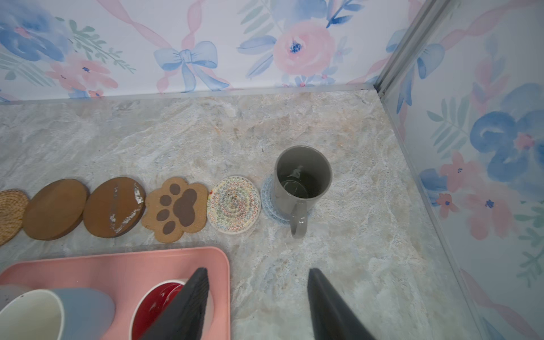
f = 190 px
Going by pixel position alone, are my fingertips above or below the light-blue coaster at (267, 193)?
below
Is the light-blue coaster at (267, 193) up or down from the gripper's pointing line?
down
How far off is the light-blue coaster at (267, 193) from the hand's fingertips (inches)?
11 in
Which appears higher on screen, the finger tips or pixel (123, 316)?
the finger tips
